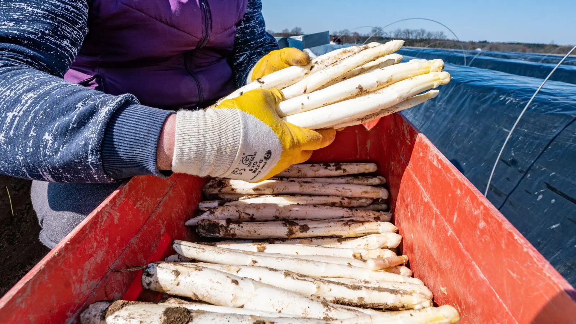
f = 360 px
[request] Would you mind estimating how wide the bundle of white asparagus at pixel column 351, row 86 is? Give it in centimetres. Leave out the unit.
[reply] 8.1
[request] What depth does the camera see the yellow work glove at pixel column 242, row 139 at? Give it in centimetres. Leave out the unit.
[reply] 32.6
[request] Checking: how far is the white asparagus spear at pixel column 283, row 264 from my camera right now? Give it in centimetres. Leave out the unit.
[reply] 35.1
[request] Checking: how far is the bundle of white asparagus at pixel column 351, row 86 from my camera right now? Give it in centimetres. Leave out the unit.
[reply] 38.0
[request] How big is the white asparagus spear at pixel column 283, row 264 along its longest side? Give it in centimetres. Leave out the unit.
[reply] 24.8
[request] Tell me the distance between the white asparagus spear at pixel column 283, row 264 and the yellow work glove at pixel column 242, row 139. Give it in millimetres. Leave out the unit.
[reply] 128
